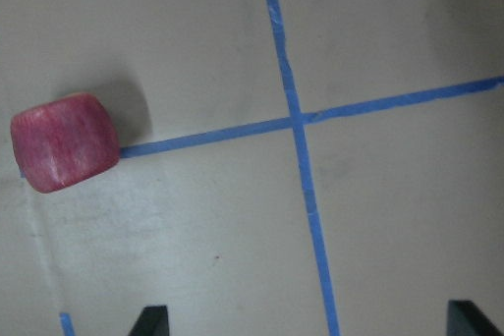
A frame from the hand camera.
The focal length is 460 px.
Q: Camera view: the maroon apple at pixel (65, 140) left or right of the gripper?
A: left
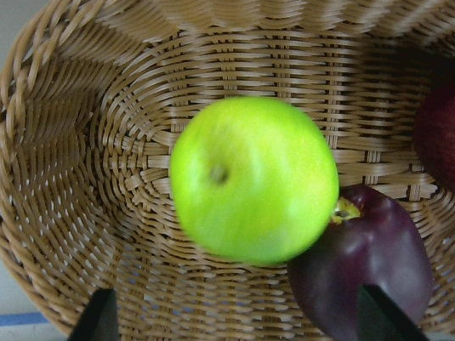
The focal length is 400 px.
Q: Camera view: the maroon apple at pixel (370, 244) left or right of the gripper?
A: right
